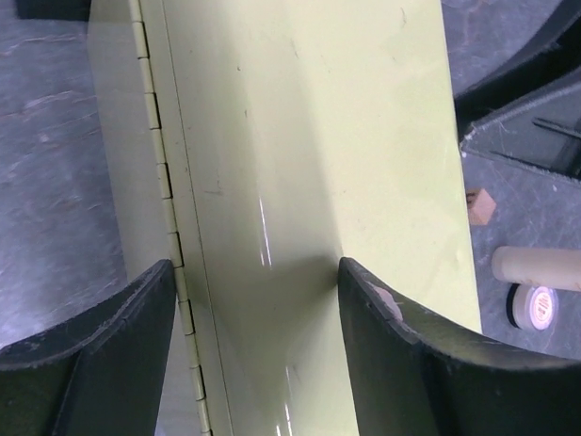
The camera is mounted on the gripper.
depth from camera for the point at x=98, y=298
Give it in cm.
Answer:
Roughly 28.6cm.
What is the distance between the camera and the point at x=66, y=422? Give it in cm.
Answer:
Approximately 6.1cm.
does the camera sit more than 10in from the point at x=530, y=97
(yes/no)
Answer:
No.
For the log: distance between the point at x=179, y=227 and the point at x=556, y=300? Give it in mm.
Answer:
About 540mm apart.
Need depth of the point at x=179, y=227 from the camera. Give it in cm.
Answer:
Close to 14.6cm.
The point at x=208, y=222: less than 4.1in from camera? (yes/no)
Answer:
No.
